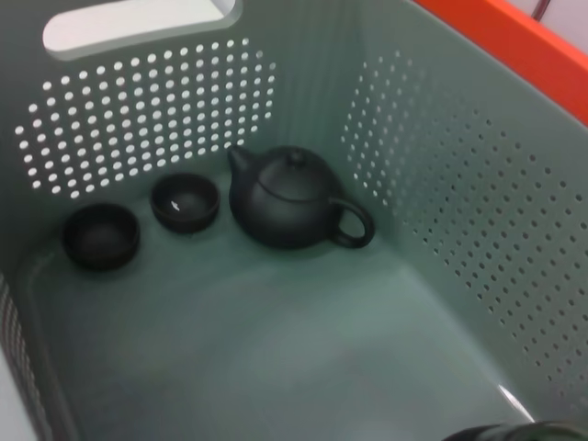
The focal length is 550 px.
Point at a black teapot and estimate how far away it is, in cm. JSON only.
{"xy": [288, 202], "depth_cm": 39.0}
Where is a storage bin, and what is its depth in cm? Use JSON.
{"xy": [435, 331], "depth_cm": 38.3}
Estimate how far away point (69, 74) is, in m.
0.308
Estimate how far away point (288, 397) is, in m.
0.340
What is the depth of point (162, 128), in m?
0.377
